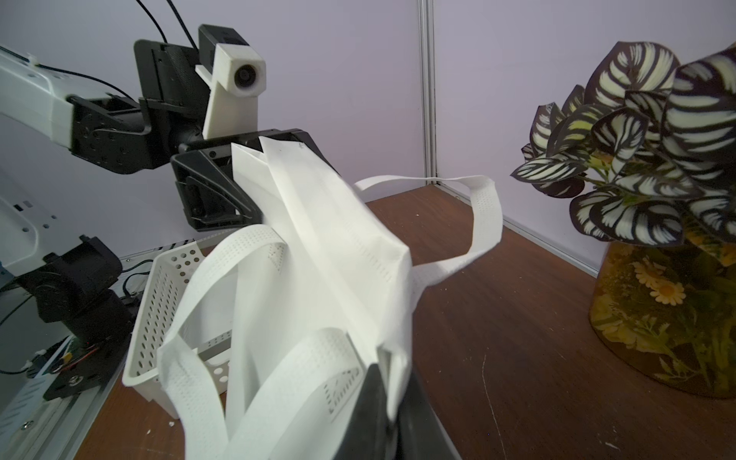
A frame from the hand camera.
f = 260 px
The approach depth from the fingertips to the amber vase is about 5 inches.
In this image, the amber vase sits on the gripper's right.
